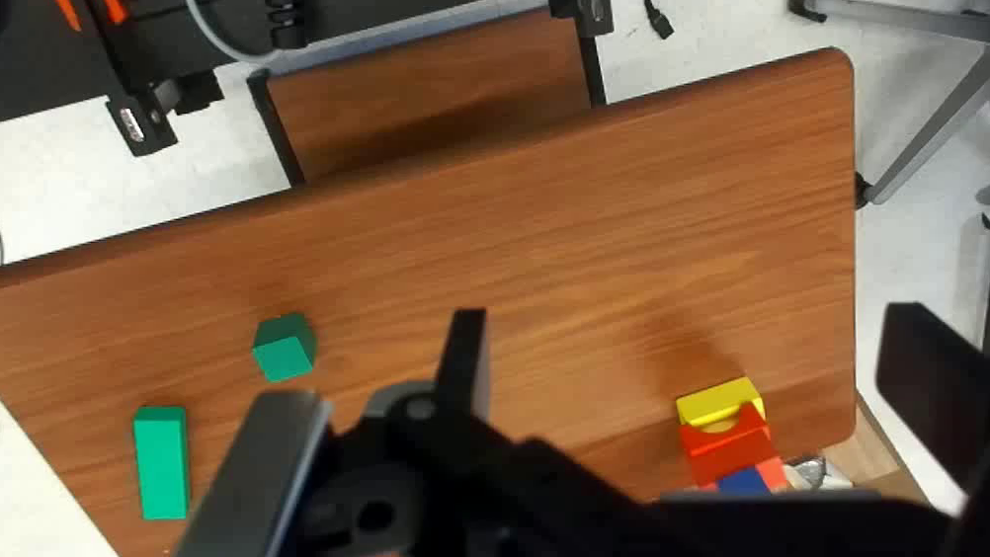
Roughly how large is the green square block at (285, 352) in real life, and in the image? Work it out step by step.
True span ≈ 4.0 cm
Endpoints: (275, 318), (294, 377)
Span in pixels = √((294 - 275)² + (377 - 318)²) = 62 px
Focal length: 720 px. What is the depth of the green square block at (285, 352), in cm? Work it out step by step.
Distance from the camera = focal length × true span / span in pixels = 720 × 4.0 / 62 = 46.5 cm
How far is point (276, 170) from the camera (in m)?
1.21
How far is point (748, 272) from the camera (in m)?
0.54
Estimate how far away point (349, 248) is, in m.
0.47
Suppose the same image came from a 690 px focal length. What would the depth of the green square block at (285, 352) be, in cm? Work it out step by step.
Distance from the camera = focal length × true span / span in pixels = 690 × 4.0 / 62 = 44.5 cm
